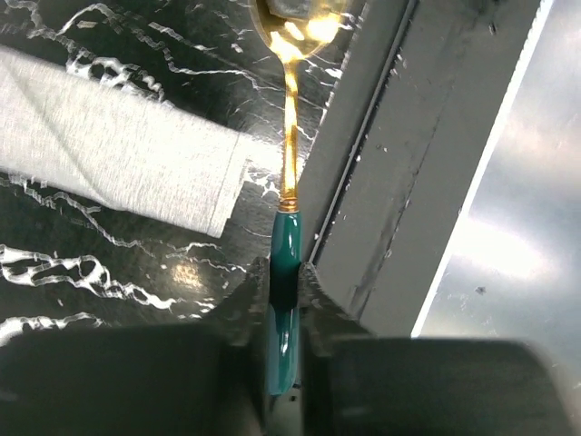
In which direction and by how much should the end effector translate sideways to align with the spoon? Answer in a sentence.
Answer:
To line the gripper up with the spoon, it needs to move 0.3 centimeters to the right.
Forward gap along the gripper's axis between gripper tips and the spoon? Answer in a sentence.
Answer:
The forward offset of the spoon from the gripper's fingertips along the gripper's pointing direction is 4.6 centimeters.
